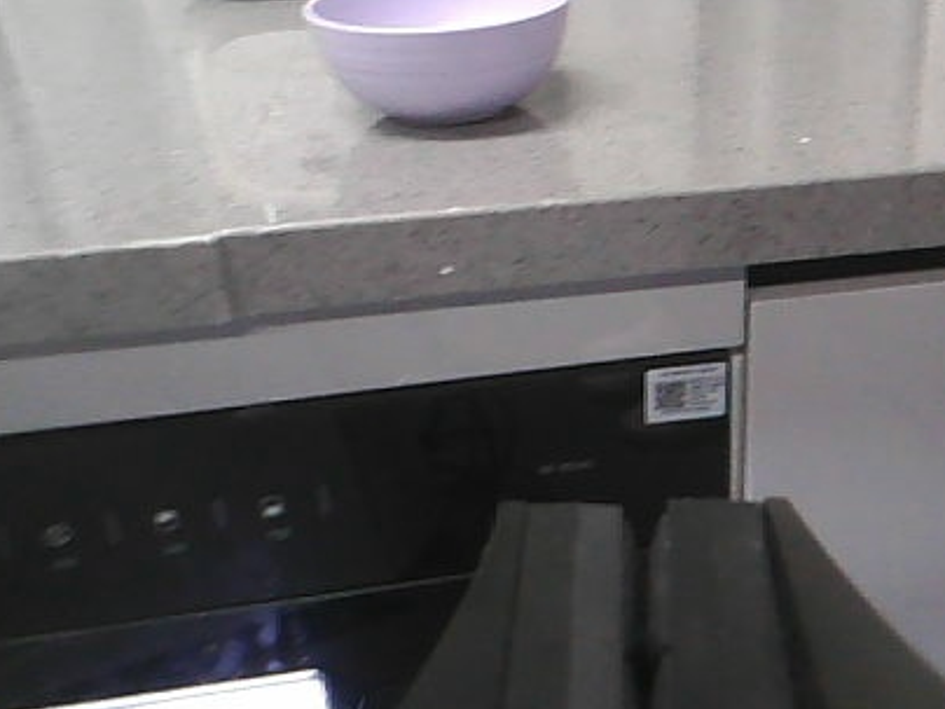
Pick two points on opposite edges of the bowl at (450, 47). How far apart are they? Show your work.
Actual size ≈ 11.6 cm
Edge pixels: (319, 47), (557, 47)
Apparent size = 557 - 319 = 238 px
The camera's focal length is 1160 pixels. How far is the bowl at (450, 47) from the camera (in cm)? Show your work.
Depth = focal length · actual size / apparent size = 1160 · 11.6 / 238 = 56.5 cm
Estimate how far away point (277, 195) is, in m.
0.51
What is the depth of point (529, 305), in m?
0.53
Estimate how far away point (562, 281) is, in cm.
51.5
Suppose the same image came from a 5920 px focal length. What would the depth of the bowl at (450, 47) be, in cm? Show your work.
Depth = focal length · actual size / apparent size = 5920 · 11.6 / 238 = 288.5 cm
